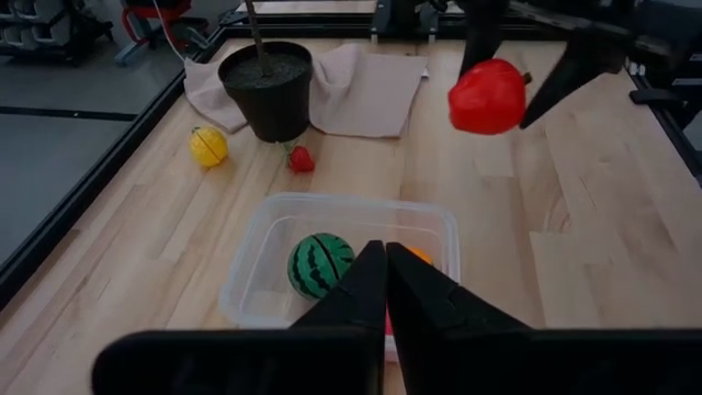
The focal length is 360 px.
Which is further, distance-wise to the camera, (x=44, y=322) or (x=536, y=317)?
(x=44, y=322)

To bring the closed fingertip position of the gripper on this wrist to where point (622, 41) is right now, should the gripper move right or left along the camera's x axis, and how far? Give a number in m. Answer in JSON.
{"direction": "right", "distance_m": 0.167}

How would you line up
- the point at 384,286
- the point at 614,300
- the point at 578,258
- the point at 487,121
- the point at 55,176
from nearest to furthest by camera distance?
the point at 384,286
the point at 487,121
the point at 614,300
the point at 578,258
the point at 55,176

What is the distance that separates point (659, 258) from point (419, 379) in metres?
0.406

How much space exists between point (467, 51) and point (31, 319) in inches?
19.07

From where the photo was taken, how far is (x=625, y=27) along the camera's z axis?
22.9cm

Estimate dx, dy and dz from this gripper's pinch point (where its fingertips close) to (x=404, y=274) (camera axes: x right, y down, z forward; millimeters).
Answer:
(2, -2, -28)

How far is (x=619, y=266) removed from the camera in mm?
349

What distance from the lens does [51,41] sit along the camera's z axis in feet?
7.616

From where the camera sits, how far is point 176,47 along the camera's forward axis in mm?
2454

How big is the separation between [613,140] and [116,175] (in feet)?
2.181

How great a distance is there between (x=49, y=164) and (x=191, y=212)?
1961 millimetres

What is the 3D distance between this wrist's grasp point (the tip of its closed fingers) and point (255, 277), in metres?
0.214

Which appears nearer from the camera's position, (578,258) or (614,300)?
(614,300)

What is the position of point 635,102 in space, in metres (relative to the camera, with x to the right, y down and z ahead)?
(0.408, -0.142, 0.508)

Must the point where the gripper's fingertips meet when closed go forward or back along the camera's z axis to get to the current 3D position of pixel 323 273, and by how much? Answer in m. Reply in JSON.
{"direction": "forward", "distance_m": 0.195}

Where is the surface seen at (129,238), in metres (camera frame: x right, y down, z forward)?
(-0.258, 0.043, 0.407)

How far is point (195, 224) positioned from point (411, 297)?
15.50 inches

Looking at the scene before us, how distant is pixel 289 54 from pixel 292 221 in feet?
0.880

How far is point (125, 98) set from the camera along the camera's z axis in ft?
7.132

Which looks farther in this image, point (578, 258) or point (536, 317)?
point (578, 258)

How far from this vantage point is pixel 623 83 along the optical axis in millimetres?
542

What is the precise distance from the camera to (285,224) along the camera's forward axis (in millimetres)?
335

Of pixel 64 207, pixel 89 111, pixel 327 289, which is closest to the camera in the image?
pixel 327 289

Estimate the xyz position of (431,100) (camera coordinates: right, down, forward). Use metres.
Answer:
(0.119, -0.154, 0.543)

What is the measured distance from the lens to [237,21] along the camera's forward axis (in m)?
0.739

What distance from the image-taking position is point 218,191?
44.7 centimetres
